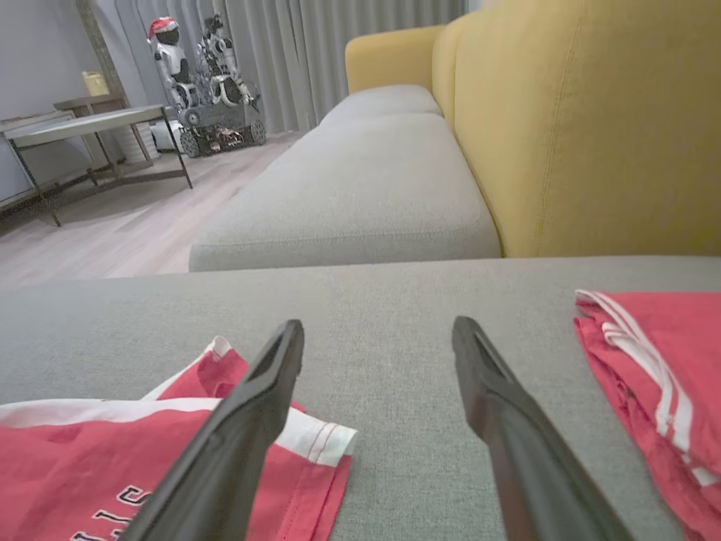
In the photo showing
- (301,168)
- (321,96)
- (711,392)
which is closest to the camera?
(711,392)

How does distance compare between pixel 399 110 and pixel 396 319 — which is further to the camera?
pixel 399 110

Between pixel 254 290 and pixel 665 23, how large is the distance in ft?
1.745

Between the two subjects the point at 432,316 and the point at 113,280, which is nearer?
the point at 432,316

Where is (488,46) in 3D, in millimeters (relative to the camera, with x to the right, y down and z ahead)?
(267, -467, 791)

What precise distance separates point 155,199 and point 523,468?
2527 mm

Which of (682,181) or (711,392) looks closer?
(711,392)

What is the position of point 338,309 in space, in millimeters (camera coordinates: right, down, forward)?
(-21, 38, 355)

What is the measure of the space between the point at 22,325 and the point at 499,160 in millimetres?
728

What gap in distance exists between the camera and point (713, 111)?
0.417 metres

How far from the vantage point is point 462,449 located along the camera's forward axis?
0.210 metres

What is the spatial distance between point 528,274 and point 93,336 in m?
0.449

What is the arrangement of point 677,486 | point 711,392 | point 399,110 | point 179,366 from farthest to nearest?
point 399,110 > point 179,366 > point 711,392 > point 677,486

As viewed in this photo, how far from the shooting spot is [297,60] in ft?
11.559

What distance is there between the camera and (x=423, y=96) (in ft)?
6.733

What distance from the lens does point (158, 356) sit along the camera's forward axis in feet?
1.069

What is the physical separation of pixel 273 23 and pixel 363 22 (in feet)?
2.583

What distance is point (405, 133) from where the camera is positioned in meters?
1.138

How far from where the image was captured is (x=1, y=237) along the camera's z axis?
1.986m

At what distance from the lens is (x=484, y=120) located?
0.814 metres

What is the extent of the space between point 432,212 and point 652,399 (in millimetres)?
472

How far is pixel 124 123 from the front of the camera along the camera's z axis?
6.656 ft

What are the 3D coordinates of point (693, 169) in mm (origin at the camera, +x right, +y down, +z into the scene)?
(419, -128, 450)
